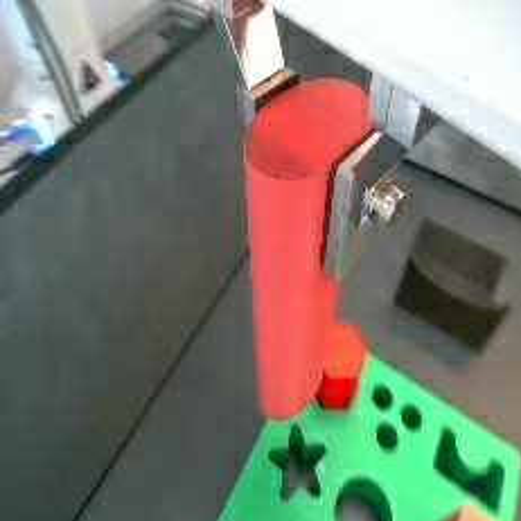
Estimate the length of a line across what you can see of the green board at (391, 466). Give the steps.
True size ≈ 26.3 cm
Edges: (246, 466), (519, 466)
Apparent size = 519 - 246 = 273 px
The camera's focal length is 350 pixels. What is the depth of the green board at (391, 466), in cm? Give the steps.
Depth = focal length * true size / apparent size = 350 * 26.3 / 273 = 33.7 cm
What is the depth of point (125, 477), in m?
0.380
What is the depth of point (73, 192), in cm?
37.1
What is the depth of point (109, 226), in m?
0.394
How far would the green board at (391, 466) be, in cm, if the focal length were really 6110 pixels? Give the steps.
Depth = focal length * true size / apparent size = 6110 * 26.3 / 273 = 588.6 cm
